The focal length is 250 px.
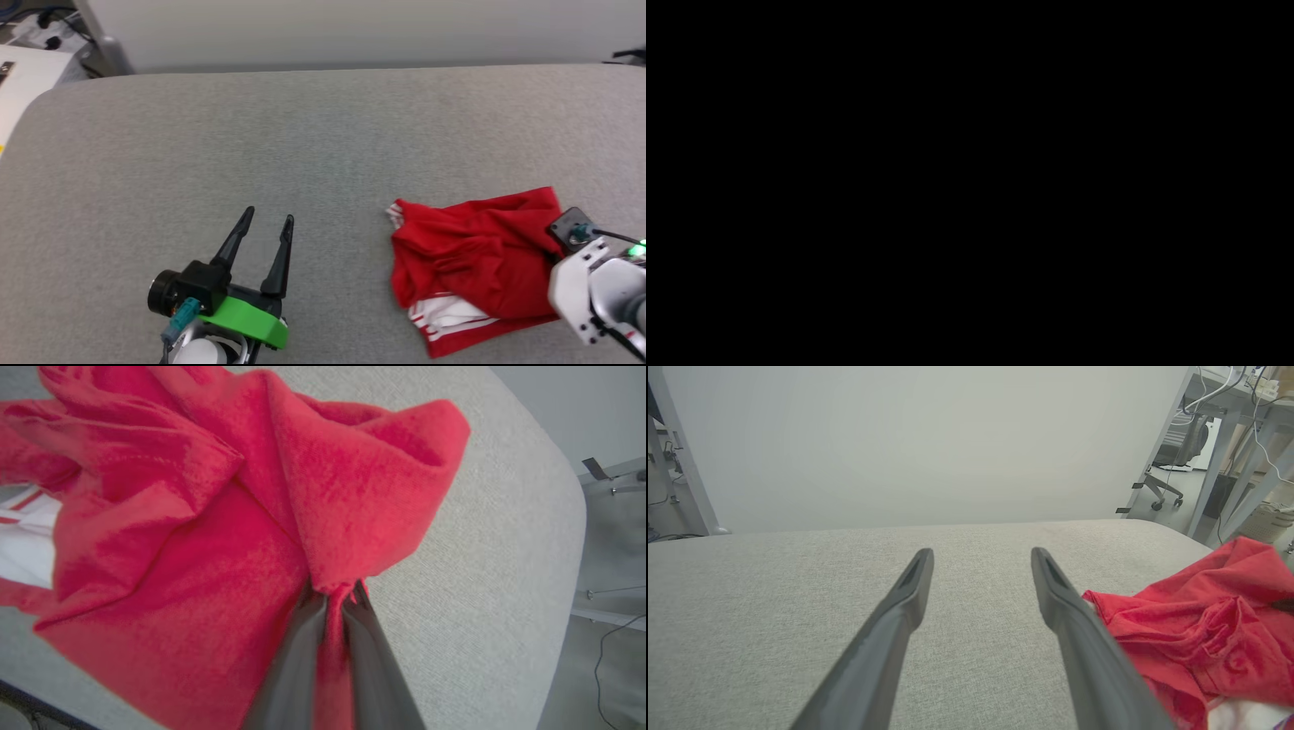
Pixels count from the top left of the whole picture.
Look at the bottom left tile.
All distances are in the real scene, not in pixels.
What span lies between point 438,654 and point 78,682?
0.25 meters

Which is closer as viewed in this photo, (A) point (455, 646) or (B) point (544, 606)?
(A) point (455, 646)

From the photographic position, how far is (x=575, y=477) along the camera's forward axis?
0.34 m

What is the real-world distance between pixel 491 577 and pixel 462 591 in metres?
0.04

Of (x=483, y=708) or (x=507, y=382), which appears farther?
(x=507, y=382)

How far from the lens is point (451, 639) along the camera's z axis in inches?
8.28

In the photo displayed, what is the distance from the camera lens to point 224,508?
110 mm

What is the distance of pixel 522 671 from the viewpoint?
24.2 centimetres

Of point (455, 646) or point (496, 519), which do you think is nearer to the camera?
point (455, 646)

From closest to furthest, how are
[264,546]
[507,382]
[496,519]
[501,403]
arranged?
[264,546]
[496,519]
[501,403]
[507,382]

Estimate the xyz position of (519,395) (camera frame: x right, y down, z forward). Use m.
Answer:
(0.379, -0.290, 0.457)

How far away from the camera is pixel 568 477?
0.32 meters

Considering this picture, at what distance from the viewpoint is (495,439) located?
10.12 inches

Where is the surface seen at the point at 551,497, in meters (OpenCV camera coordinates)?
(0.279, -0.060, 0.291)

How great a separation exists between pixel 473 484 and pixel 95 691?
1.083 feet

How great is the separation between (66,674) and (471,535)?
31.3 cm

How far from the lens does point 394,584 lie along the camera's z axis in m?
0.19

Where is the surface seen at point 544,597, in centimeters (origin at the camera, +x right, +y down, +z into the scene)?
(24.6, 5.7, 26.6)

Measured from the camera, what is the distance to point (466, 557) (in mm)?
222

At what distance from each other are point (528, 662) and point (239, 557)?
31.0 centimetres

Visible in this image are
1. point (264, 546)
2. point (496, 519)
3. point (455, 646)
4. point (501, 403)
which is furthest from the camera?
point (501, 403)

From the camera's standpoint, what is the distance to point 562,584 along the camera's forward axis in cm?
28.5
